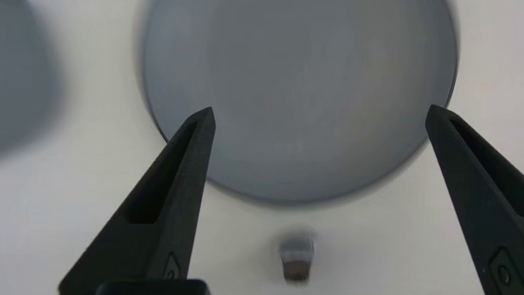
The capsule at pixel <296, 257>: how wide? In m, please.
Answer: About 0.025 meters across.
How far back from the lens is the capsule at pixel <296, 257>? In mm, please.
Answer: I'd say 234 millimeters.
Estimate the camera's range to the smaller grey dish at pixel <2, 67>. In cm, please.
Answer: Maybe 26.7 centimeters.
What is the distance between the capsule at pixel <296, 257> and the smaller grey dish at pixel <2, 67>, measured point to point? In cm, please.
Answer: Looks like 28.0 centimeters.
